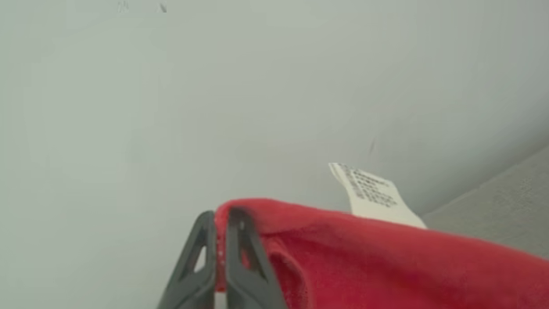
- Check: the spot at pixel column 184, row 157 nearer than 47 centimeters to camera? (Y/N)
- Y.
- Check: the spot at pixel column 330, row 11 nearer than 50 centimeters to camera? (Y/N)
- Y.
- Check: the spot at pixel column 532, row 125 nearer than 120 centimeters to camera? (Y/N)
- Y.
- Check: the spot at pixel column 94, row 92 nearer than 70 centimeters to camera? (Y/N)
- Y.
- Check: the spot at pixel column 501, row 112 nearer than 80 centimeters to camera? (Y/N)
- Y.
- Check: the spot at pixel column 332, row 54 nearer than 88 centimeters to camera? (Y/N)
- Y.
